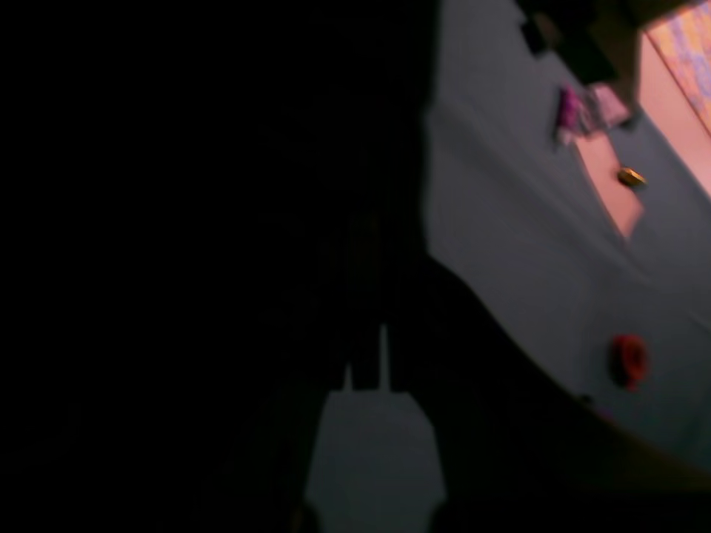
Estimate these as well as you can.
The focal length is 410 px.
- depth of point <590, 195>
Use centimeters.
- 42.2 centimetres.
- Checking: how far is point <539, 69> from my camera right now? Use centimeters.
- 39.8 centimetres.
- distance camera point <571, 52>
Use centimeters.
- 43.6 centimetres.
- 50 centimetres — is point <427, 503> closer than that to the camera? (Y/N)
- Y.
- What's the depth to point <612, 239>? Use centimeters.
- 43.8 centimetres.
